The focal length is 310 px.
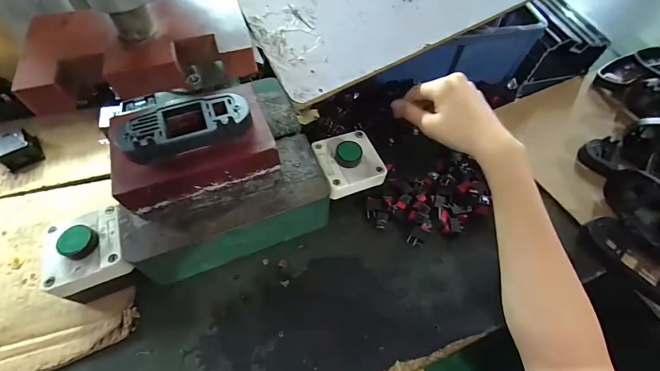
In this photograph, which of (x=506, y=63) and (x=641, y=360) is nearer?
(x=506, y=63)

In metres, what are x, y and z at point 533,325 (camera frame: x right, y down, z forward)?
(0.184, 0.127, 0.285)

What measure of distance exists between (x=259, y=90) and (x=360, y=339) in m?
0.304

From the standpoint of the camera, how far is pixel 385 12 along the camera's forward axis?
348mm

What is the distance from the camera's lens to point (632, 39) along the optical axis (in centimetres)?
119.6

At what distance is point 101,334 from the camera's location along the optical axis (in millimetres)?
291

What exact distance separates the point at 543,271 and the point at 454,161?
153 millimetres

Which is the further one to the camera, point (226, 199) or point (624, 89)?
point (624, 89)

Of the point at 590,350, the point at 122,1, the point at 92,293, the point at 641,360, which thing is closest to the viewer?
the point at 122,1

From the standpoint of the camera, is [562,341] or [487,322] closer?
[562,341]

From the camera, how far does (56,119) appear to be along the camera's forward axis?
0.422 meters

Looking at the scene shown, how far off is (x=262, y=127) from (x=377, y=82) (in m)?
0.204

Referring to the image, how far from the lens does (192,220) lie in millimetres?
290

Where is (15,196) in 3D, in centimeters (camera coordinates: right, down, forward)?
(-36.0, 1.3, 35.9)

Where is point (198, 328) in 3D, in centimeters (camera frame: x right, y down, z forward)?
(-12.6, 13.8, 30.2)

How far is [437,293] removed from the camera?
329 mm

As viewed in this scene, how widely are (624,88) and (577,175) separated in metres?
0.191

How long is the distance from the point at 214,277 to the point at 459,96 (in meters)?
0.308

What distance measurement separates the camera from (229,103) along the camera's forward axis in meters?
0.300

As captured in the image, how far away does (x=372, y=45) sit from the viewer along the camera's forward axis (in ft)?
1.106

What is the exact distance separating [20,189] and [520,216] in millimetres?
541

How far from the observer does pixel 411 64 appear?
0.442 m

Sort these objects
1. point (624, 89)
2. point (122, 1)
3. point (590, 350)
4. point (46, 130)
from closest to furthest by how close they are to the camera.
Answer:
point (122, 1)
point (590, 350)
point (46, 130)
point (624, 89)
